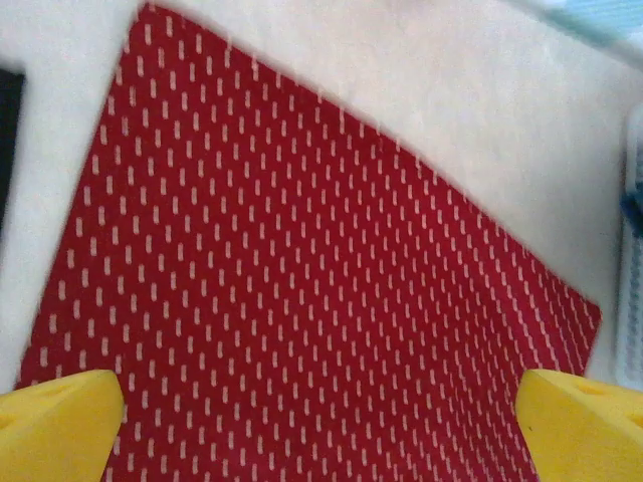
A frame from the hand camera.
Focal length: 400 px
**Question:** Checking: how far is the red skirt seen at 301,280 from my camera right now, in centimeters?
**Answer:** About 25.0 centimeters

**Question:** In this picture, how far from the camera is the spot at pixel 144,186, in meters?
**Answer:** About 0.218 meters

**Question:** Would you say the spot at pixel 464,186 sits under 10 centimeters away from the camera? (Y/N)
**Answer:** N

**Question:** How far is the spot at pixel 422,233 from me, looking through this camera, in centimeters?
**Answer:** About 28.4 centimeters

